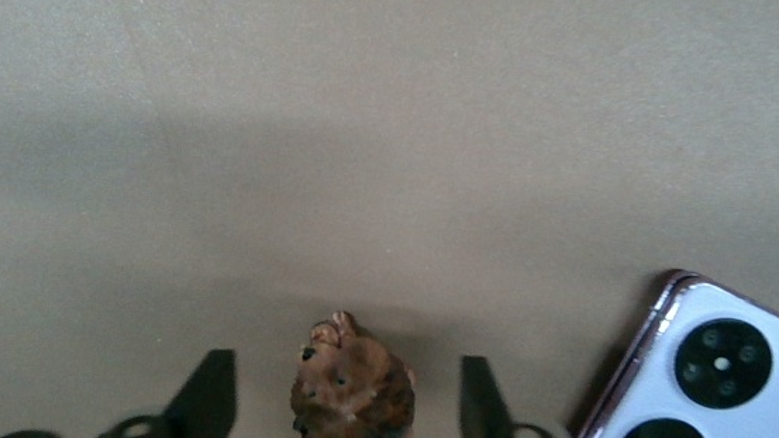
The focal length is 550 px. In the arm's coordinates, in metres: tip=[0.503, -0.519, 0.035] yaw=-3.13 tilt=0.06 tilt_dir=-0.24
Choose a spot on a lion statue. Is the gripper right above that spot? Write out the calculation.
Lion statue: at (354, 402)
Spot straight below the gripper: (347, 402)
Offset right in the image ~ 0.005 m
Offset up in the image ~ 0.010 m
Image right, in the arm's axes = (cos(yaw), sin(yaw)) = (cos(-3.13), sin(-3.13)) = (-1.000, -0.012)
Image up, in the arm's axes = (-sin(yaw), cos(yaw)) = (0.012, -1.000)
Move = offset right * image right + offset up * image up = 0.005 * (-1.000, -0.012) + 0.010 * (0.012, -1.000) = (-0.005, -0.010) m
Target = tip + move = (0.503, -0.519) + (-0.005, -0.010) = (0.498, -0.529) m
Distance to move = sqrt((-0.005)**2 + (-0.010)**2) = 0.011 m
Lined up (within 0.02 m)? 0.011 < 0.02, so yes
